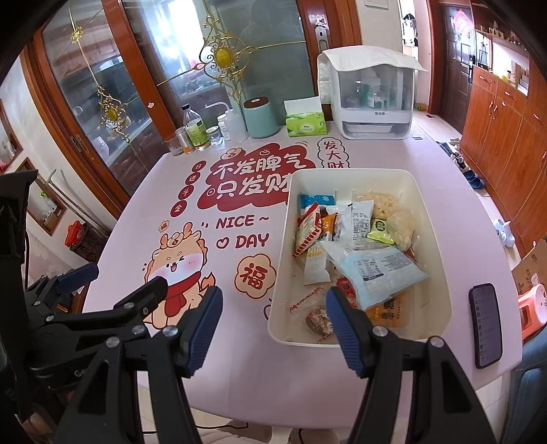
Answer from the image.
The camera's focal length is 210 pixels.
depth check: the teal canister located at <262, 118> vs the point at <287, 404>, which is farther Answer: the teal canister located at <262, 118>
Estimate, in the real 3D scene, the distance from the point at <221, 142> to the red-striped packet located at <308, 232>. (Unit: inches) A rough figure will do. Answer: ~23in
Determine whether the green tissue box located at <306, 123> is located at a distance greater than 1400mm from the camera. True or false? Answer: false
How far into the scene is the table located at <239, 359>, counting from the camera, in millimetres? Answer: ~289mm
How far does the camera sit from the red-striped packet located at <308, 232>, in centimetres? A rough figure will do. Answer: ~33cm
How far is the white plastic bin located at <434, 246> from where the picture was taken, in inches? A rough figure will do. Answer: ~10in
